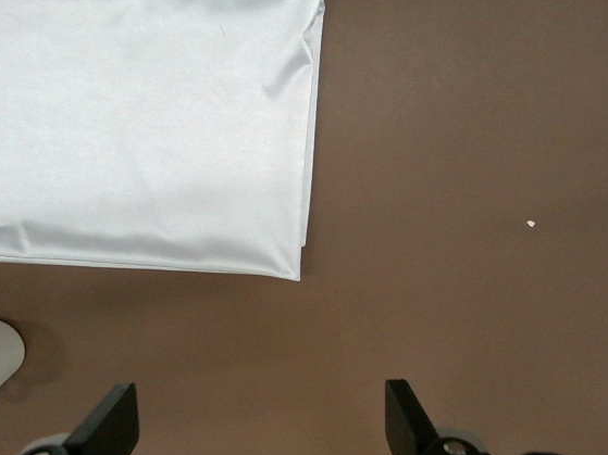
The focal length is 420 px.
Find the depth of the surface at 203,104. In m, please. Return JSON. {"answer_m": 0.493}
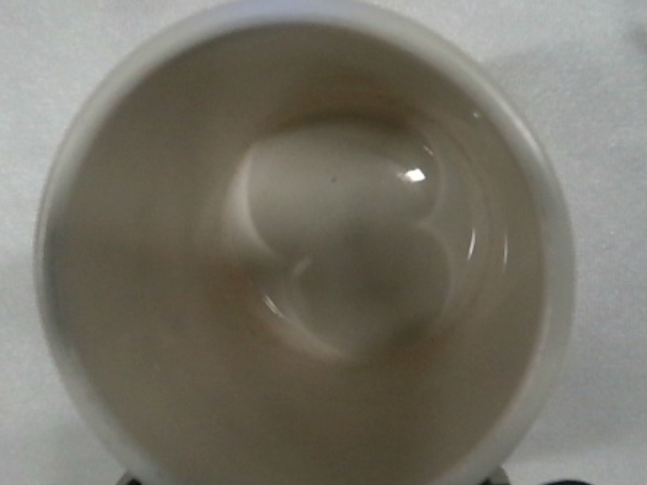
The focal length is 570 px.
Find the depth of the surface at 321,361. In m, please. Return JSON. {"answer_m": 0.174}
